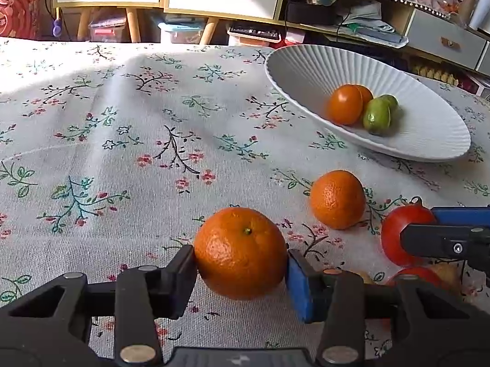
| the glossy red tomato at (407, 215) z distance from camera | 18.2 cm |
| the glossy red tomato at (407, 215) distance from the plate at (428, 132) | 14.9 cm |
| estimated width of the large orange at (241, 254) | 3.7 cm |
